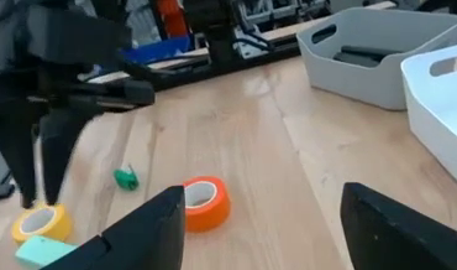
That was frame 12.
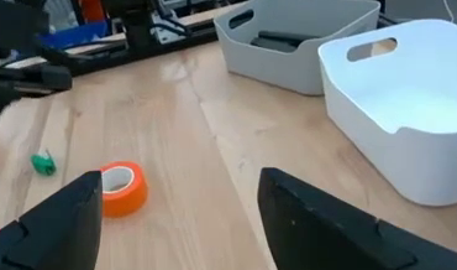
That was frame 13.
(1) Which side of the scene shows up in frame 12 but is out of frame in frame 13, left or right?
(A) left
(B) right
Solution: A
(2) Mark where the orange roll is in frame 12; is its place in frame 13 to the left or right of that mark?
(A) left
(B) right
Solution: A
